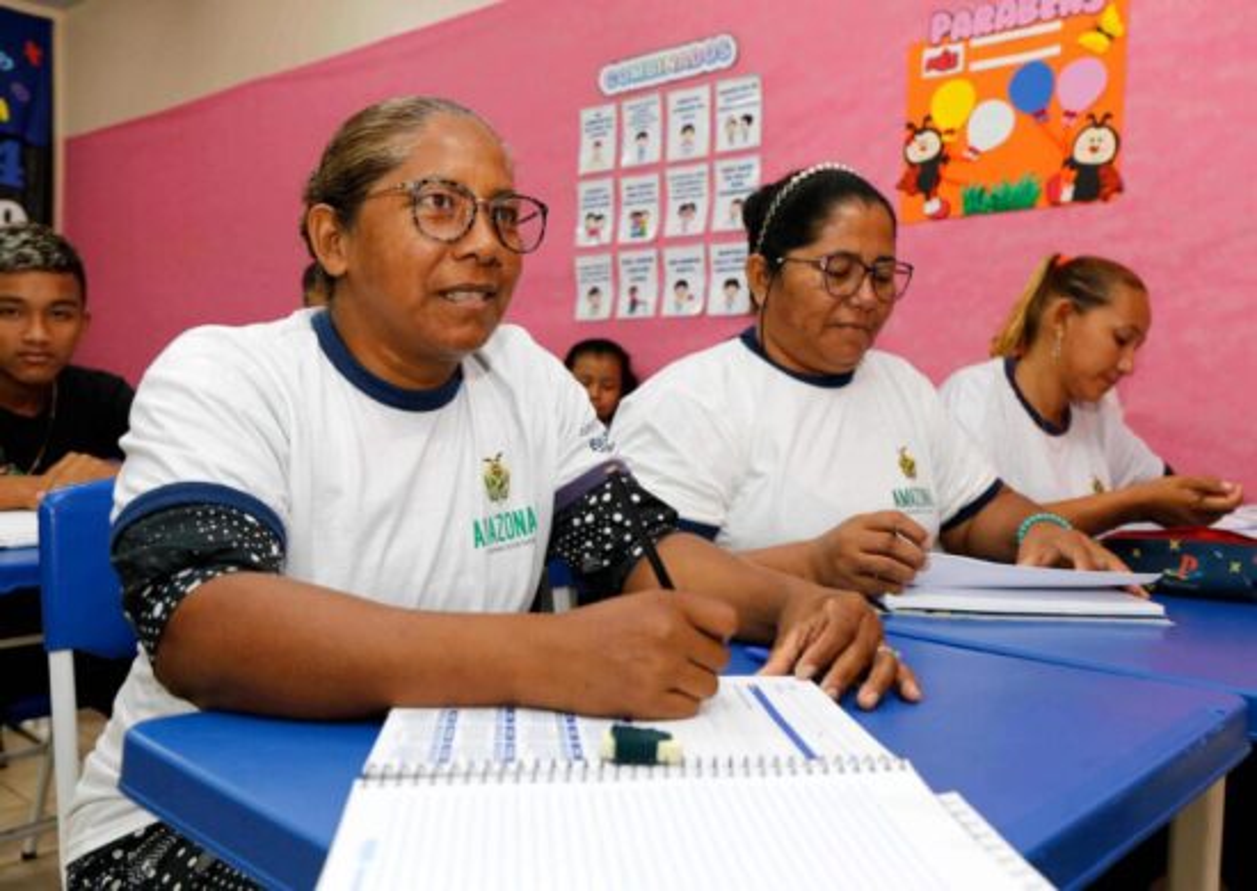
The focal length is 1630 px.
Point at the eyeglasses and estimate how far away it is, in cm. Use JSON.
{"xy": [462, 206], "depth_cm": 118.3}
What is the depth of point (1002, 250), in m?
2.24
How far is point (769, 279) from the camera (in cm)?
168.6
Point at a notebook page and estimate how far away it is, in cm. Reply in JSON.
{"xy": [581, 736], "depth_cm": 93.3}
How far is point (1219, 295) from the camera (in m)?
2.05
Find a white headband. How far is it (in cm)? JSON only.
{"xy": [789, 190], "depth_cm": 168.0}
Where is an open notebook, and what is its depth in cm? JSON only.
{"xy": [1022, 592], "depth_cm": 141.0}
